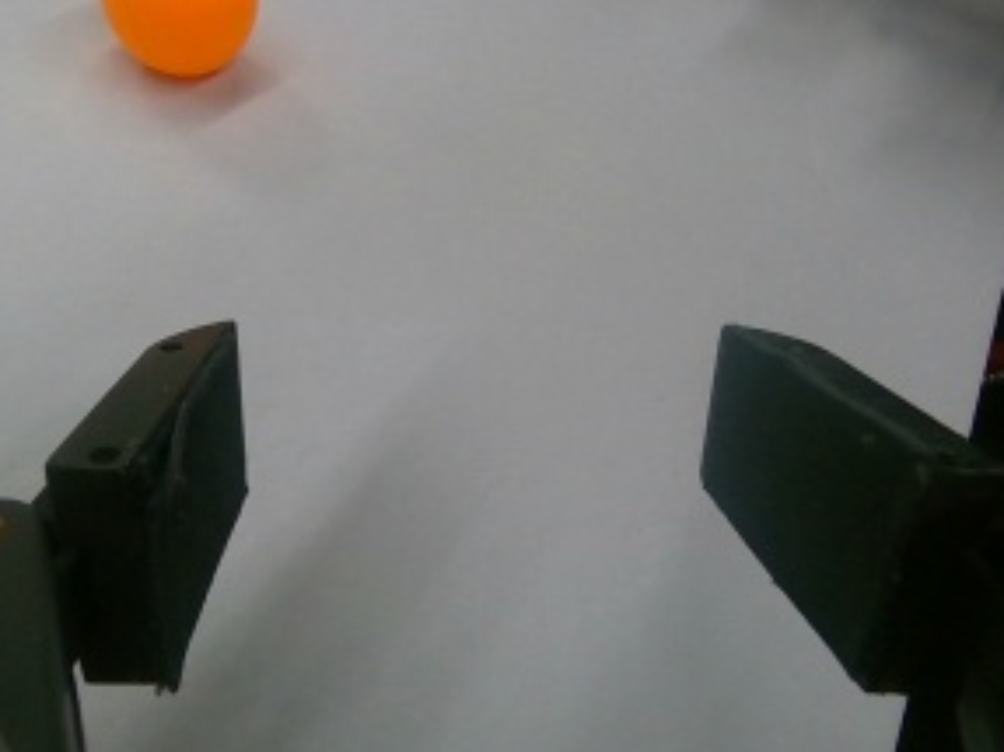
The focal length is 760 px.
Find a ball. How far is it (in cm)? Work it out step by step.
Location: (180, 8)
Opposite edges: (106, 13), (257, 13)
Span in pixels = 257 - 106 = 151 px
Real span ≈ 3.8 cm
Distance from the camera = focal length * real span / span in pixels = 760 * 3.8 / 151 = 19.1 cm
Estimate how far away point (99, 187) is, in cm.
18.5
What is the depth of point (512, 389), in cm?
17.3
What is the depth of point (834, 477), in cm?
8.0
